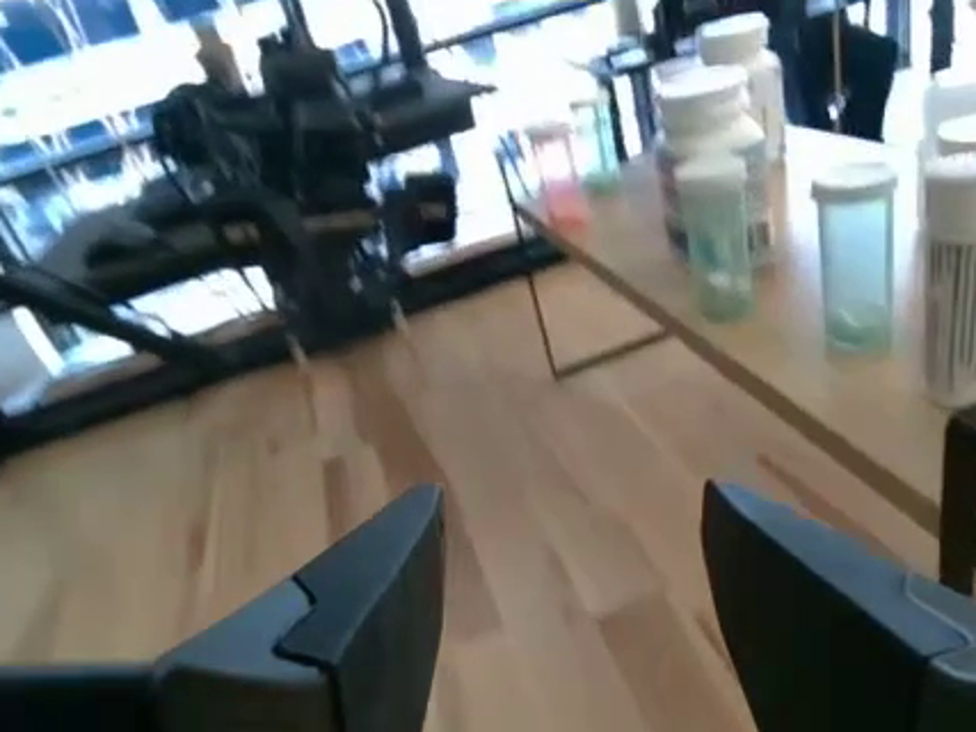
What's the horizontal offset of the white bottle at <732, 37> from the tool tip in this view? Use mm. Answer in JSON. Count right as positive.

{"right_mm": 113}

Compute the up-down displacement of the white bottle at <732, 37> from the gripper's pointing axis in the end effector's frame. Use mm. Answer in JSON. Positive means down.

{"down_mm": -92}

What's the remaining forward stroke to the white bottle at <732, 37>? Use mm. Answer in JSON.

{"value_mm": 369}

